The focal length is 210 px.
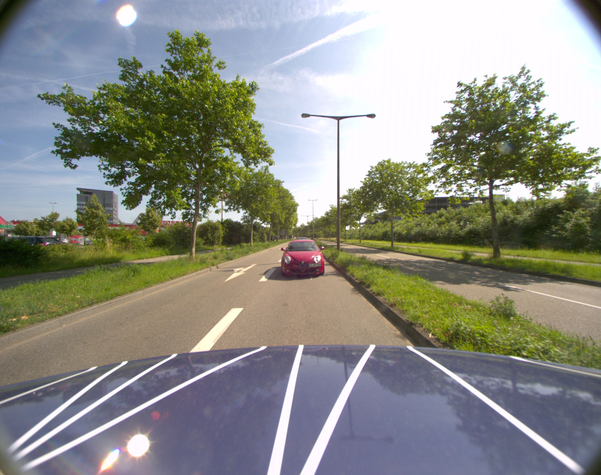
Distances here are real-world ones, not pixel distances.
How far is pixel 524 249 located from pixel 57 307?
30201mm

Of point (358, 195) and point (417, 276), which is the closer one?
point (417, 276)

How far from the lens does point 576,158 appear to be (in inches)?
392

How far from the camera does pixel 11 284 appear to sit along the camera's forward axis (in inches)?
318

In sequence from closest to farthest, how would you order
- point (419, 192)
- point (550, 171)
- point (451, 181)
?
point (550, 171), point (451, 181), point (419, 192)

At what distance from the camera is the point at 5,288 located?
7448mm

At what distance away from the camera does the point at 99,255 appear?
1396 cm

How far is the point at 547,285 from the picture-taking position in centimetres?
756

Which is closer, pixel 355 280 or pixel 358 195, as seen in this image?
pixel 355 280

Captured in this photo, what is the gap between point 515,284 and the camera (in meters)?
7.59

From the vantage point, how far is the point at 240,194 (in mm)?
24067

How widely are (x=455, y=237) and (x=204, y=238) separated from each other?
1446 inches

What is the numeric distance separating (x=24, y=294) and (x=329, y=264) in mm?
11288

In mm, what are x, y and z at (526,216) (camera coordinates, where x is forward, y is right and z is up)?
(21599, 23037, 2387)

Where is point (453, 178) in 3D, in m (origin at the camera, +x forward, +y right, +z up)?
(15.44, 11.11, 4.45)

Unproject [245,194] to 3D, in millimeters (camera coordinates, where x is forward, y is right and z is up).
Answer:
(23760, -6362, 5082)

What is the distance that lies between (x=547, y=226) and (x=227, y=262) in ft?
97.4

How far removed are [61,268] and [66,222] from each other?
1685 inches

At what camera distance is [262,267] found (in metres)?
11.7

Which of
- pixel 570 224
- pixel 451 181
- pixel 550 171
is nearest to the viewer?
pixel 550 171

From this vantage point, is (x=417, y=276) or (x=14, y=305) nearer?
(x=14, y=305)

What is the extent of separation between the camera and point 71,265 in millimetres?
11719

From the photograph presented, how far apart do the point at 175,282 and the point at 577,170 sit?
20125 mm
